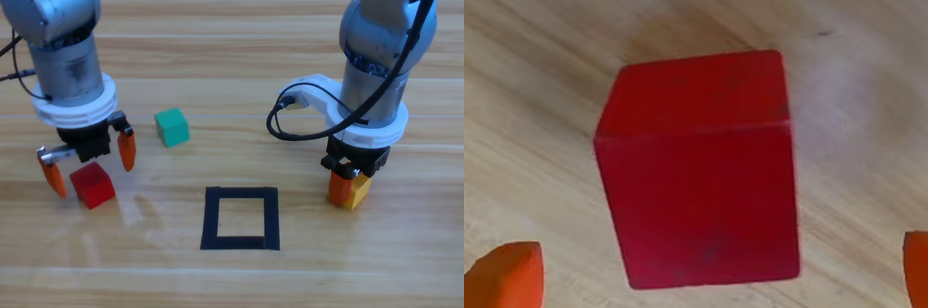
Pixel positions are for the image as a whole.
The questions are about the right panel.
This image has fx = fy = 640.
### How wide should I open the fingers to get around the red cube near 701,171?
a. 3.8 centimeters b. 8.6 centimeters c. 5.7 centimeters d. 2.5 centimeters
a

### How long would the red cube near 701,171 be if I held it up to a ruler?
a. 3.2 centimeters b. 14.7 centimeters c. 5.4 centimeters d. 8.9 centimeters
c

